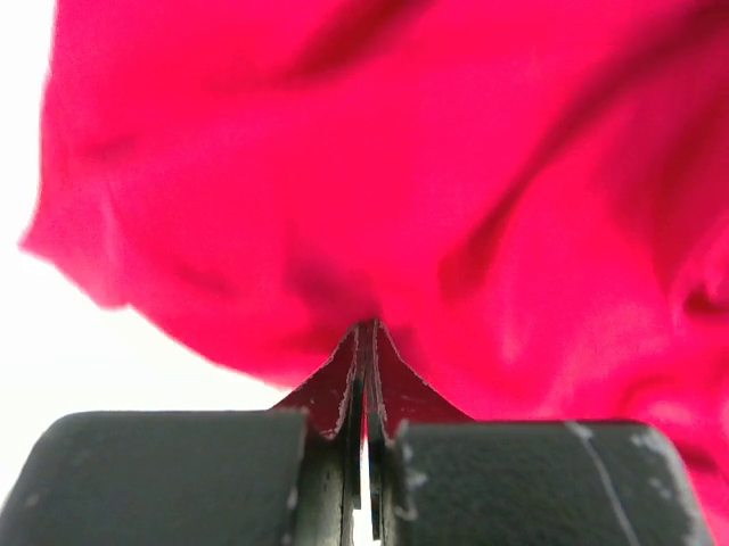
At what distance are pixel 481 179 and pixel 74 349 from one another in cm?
15.5

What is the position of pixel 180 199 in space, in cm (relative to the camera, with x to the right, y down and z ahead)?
(-5.7, -2.2, 13.3)

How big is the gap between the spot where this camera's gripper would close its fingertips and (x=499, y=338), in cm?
4.7

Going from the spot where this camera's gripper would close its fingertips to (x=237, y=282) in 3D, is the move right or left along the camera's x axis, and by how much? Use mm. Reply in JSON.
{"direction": "left", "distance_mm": 42}

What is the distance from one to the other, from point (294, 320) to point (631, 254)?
114 millimetres

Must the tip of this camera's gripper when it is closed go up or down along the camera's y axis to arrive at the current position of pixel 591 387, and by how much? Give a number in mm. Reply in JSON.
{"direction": "down", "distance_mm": 24}

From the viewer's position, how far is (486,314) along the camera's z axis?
0.151 metres

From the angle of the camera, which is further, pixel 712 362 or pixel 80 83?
pixel 712 362

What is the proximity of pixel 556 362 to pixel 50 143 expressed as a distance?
17.8cm

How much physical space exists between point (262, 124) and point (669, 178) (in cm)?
12.2

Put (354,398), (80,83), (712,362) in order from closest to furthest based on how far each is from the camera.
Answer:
(354,398)
(80,83)
(712,362)

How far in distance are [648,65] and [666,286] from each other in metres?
0.070

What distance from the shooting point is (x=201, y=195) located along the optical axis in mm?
133

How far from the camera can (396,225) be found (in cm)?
13.7

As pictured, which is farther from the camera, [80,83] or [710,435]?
[710,435]

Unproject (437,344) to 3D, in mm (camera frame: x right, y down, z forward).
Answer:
(23, 24, 157)

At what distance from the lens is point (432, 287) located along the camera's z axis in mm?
148

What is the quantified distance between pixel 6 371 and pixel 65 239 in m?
0.067

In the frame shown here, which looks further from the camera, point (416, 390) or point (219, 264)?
point (219, 264)

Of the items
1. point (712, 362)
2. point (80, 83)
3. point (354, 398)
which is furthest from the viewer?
point (712, 362)

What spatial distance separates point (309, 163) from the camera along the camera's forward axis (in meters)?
0.131

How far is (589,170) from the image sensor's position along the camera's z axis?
0.134m

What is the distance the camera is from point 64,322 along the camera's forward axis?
0.516ft

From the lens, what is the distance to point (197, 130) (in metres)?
0.127

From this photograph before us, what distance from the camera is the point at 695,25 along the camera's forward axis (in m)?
0.115

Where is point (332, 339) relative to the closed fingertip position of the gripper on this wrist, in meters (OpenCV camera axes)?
(-0.012, 0.004, 0.008)

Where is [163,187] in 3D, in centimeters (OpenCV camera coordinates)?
(-6.1, -2.6, 13.1)
